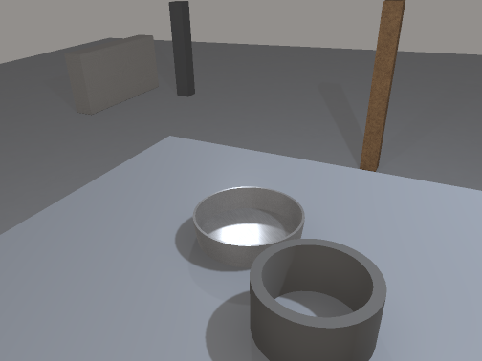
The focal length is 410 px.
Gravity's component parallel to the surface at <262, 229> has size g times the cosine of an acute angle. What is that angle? 90°
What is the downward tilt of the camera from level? 28°
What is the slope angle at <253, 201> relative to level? 82°
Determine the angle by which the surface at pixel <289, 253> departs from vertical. 1°
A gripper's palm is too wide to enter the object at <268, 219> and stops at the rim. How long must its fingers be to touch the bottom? 2.5 cm
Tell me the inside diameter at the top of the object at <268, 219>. 10.5 cm
